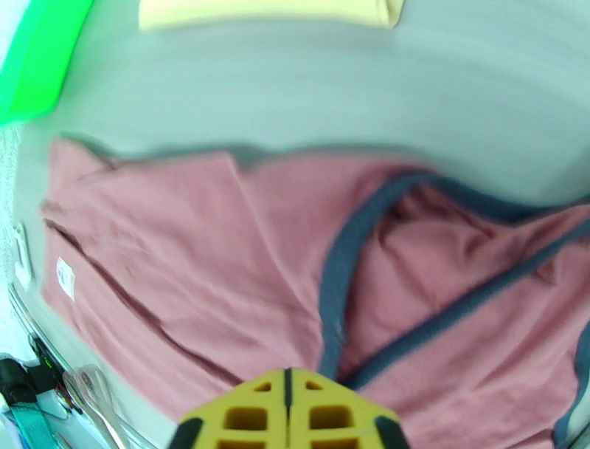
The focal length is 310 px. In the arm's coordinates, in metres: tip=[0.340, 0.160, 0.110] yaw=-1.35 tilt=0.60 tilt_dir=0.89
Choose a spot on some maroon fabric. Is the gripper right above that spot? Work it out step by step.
Maroon fabric: pixel (221, 251)
Going straight down, the gripper lands at: (360, 307)
Gap right in the image ≈ -0.099 m
Gap up in the image ≈ 0.030 m
Image right, in the arm's axes = (cos(yaw), sin(yaw)) = (cos(-1.35), sin(-1.35)) = (0.219, -0.976)
Image up, in the arm's axes = (-sin(yaw), cos(yaw)) = (0.976, 0.219)
Move = gap right * image right + gap up * image up = -0.099 * (0.219, -0.976) + 0.030 * (0.976, 0.219) = (0.008, 0.103) m
Goal = tip + move = (0.340, 0.160) + (0.008, 0.103) = (0.348, 0.263) m
Length of the move = sqrt(0.008^2 + 0.103^2) = 0.103 m
Lined up (within 0.02 m)? 0.103 >= 0.02, so no
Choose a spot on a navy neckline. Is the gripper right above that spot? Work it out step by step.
Navy neckline: pixel (346, 266)
Going straight down, the gripper lands at: (360, 307)
Gap right in the image ≈ -0.008 m
Gap up in the image ≈ 0.025 m
Image right, in the arm's axes = (cos(yaw), sin(yaw)) = (cos(-1.35), sin(-1.35)) = (0.219, -0.976)
Image up, in the arm's axes = (-sin(yaw), cos(yaw)) = (0.976, 0.219)
Move = gap right * image right + gap up * image up = -0.008 * (0.219, -0.976) + 0.025 * (0.976, 0.219) = (0.023, 0.013) m
Goal = tip + move = (0.340, 0.160) + (0.023, 0.013) = (0.363, 0.173) m
Length of the move = sqrt(0.023^2 + 0.013^2) = 0.026 m
Lined up (within 0.02 m)? 0.026 >= 0.02, so no
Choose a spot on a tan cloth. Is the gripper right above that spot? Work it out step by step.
Tan cloth: pixel (265, 10)
Going straight down, the gripper lands at: (360, 307)
Gap right in the image ≈ -0.056 m
Gap up in the image ≈ 0.202 m
Image right, in the arm's axes = (cos(yaw), sin(yaw)) = (cos(-1.35), sin(-1.35)) = (0.219, -0.976)
Image up, in the arm's axes = (-sin(yaw), cos(yaw)) = (0.976, 0.219)
Move = gap right * image right + gap up * image up = -0.056 * (0.219, -0.976) + 0.202 * (0.976, 0.219) = (0.185, 0.099) m
Goal = tip + move = (0.340, 0.160) + (0.185, 0.099) = (0.525, 0.259) m
Length of the move = sqrt(0.185^2 + 0.099^2) = 0.210 m
Lined up (within 0.02 m)? 0.210 >= 0.02, so no
